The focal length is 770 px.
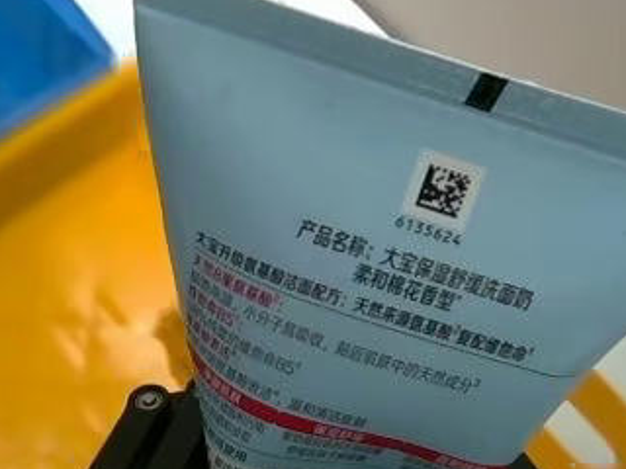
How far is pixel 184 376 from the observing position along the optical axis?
42.5 centimetres

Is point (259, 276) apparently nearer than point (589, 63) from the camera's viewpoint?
Yes

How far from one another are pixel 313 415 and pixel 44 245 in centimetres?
35.2

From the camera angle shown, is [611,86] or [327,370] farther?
[611,86]

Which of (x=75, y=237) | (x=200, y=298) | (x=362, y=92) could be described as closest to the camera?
(x=362, y=92)

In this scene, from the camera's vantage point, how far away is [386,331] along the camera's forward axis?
0.102 metres

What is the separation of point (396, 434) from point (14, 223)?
362mm

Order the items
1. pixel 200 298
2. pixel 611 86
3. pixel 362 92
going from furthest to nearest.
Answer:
1. pixel 611 86
2. pixel 200 298
3. pixel 362 92

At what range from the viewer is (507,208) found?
92 millimetres

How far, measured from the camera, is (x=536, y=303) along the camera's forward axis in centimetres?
9.9

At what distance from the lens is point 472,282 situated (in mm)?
97

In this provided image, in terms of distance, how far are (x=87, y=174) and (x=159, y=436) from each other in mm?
332

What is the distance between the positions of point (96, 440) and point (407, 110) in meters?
0.356

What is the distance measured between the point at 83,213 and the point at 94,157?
3.4cm

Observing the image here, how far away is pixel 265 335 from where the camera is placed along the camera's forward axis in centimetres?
10.6

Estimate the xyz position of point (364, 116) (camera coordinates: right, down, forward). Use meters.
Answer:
(0.006, -0.014, 0.089)

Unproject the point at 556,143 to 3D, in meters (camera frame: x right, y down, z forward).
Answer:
(0.027, -0.010, 0.088)

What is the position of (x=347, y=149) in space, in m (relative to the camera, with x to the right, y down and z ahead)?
(0.004, -0.010, 0.091)

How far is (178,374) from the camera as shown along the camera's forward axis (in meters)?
0.424

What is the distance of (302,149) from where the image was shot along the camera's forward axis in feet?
0.300

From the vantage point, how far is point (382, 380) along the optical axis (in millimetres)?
108

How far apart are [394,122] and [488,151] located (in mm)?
11
